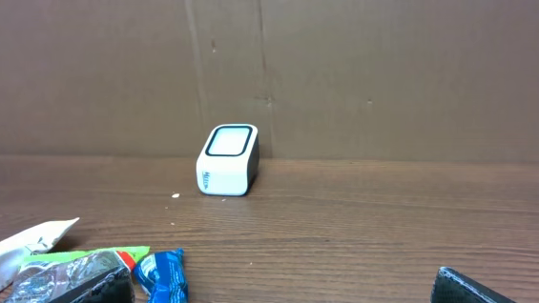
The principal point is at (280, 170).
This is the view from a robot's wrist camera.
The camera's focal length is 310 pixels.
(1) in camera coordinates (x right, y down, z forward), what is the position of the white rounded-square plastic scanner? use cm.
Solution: [-8.5, -2.1, 51.6]
